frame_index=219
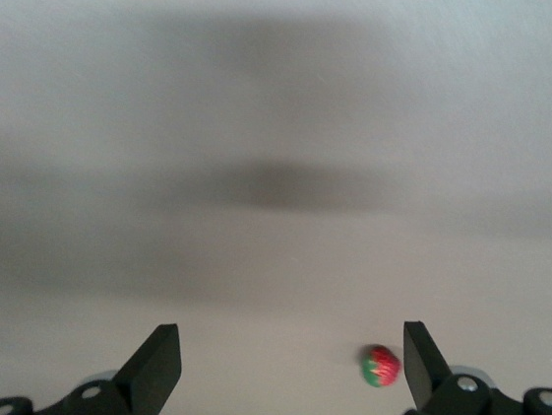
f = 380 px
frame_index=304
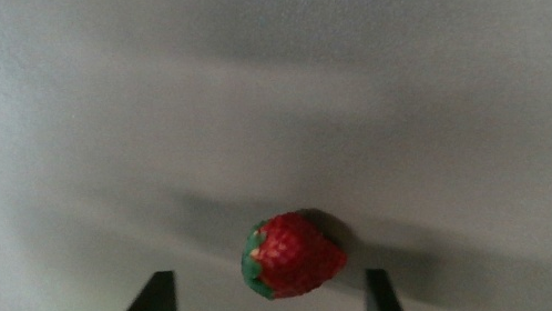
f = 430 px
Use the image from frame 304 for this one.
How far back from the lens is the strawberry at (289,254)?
14.6 centimetres
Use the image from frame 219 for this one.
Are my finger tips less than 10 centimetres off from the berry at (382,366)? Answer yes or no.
no
